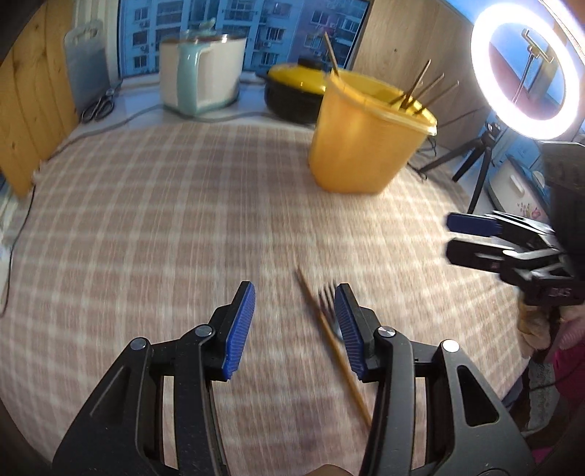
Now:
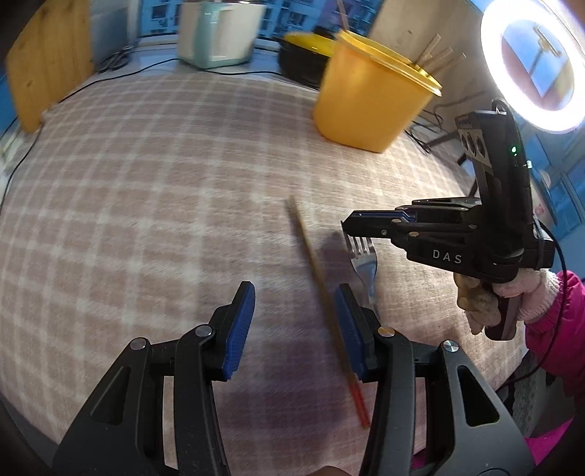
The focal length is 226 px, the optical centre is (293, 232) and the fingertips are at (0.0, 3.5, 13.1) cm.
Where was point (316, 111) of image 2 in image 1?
[313, 160]
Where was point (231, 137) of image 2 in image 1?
[231, 203]
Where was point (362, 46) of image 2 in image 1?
[355, 95]
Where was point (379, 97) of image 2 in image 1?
[376, 146]
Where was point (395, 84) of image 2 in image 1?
[392, 131]
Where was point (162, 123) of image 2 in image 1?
[158, 191]
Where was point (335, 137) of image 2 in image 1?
[333, 186]
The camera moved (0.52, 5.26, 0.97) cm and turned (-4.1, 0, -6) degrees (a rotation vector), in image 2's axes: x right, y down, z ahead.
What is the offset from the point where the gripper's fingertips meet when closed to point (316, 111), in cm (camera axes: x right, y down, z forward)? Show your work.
In image 1: (313, 160)
Lens distortion: too large to triangulate
Depth ≈ 28.6 cm
Right of the camera ≈ 3.3 cm
Down from the camera ≈ -17.1 cm
From the fingertips = (right, down, depth) - fingertips = (3.3, -17.1, 28.6) - (0.0, 3.5, 13.1) = (3.3, -20.6, 15.5) cm
Between the fingers? no
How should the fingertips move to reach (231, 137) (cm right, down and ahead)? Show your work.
In image 1: (231, 203)
Lens distortion: too large to triangulate
Depth ≈ 24.0 cm
Right of the camera ≈ -7.1 cm
Down from the camera ≈ -11.0 cm
From the fingertips = (right, down, depth) - fingertips = (-7.1, -11.0, 24.0) - (0.0, 3.5, 13.1) = (-7.1, -14.5, 10.9) cm
Between the fingers? no
